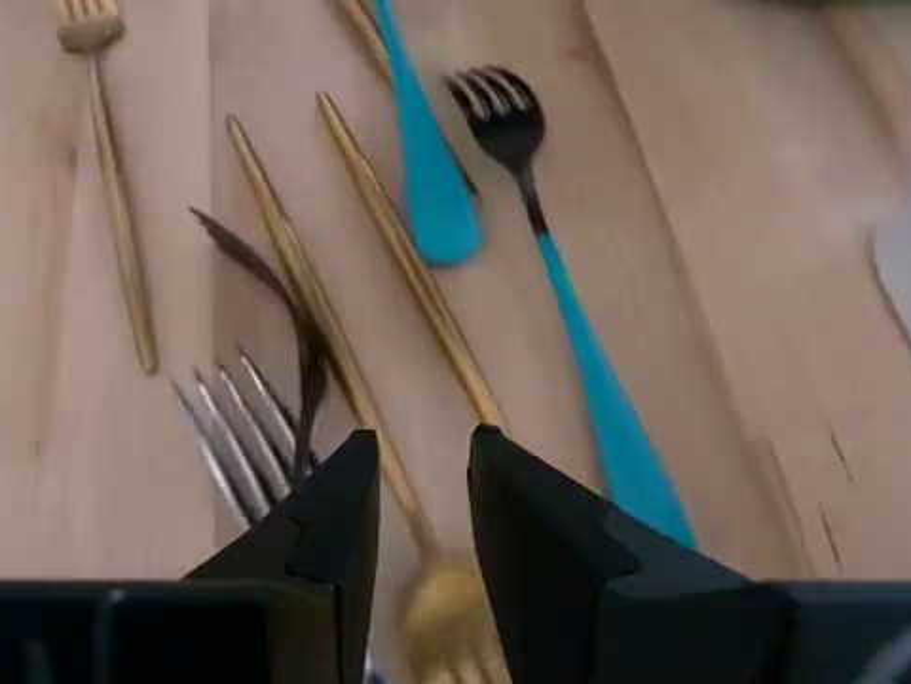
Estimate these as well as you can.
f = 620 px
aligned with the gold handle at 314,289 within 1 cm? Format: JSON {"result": false}
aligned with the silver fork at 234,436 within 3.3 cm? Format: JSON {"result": false}
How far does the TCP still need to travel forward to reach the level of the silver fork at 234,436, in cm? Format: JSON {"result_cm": 5.0}
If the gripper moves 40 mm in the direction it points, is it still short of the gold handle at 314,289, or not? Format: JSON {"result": true}
